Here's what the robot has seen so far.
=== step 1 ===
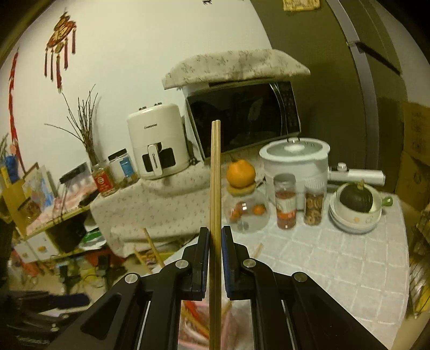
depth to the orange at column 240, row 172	16.4 inches
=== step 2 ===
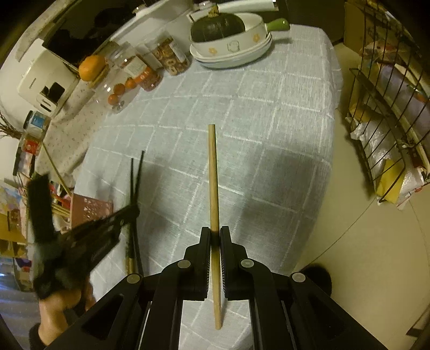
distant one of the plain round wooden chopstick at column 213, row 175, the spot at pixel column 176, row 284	the plain round wooden chopstick at column 213, row 175
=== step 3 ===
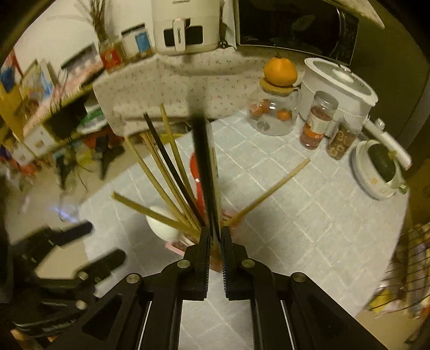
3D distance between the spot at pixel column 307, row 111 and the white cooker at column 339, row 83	5.6 inches
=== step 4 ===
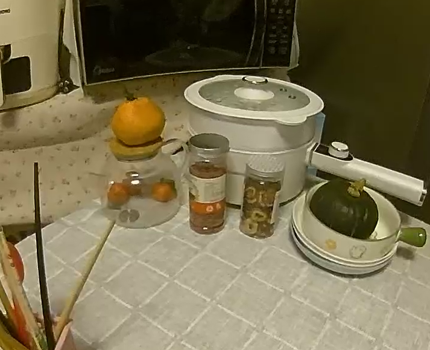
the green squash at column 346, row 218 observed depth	18.8 inches
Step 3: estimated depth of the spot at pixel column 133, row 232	12.0 inches
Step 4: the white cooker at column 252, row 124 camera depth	21.5 inches
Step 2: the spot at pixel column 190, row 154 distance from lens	9.6 inches
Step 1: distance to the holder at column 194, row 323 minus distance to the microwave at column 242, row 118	-15.1 inches
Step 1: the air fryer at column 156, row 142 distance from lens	22.9 inches
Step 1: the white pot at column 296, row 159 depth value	15.2 inches
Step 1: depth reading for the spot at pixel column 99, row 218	24.0 inches
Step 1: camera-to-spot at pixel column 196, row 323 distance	7.2 inches
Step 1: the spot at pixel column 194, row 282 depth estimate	2.7 inches
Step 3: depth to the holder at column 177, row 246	7.8 inches
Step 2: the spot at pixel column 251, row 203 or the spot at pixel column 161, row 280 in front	the spot at pixel column 161, row 280
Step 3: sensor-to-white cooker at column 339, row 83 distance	9.3 inches
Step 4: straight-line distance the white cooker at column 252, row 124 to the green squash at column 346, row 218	7.4 inches
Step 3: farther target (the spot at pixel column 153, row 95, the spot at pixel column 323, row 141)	the spot at pixel column 153, row 95
